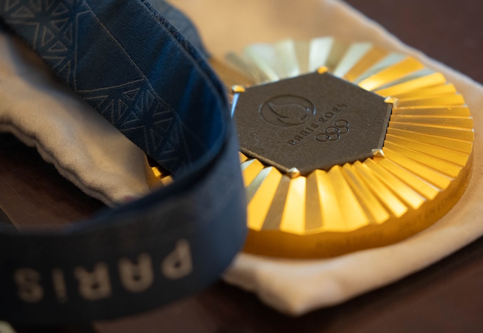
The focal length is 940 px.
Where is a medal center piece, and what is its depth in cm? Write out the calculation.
Position in the image: (310, 123)
Endpoints: (236, 121), (388, 121)
Span in the image = 388 - 236 = 152 px
True span ≈ 4.1 cm
Depth = focal length × true span / span in the image = 940 × 4.1 / 152 = 25.4 cm
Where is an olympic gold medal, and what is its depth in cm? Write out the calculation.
Position in the image: (343, 144)
Endpoints: (156, 169), (470, 166)
Span in the image = √((470 - 156)² + (169 - 166)²) = 314 px
True span ≈ 8.3 cm
Depth = focal length × true span / span in the image = 940 × 8.3 / 314 = 24.8 cm
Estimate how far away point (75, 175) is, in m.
0.25
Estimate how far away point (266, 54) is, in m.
0.29
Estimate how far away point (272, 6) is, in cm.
32.7
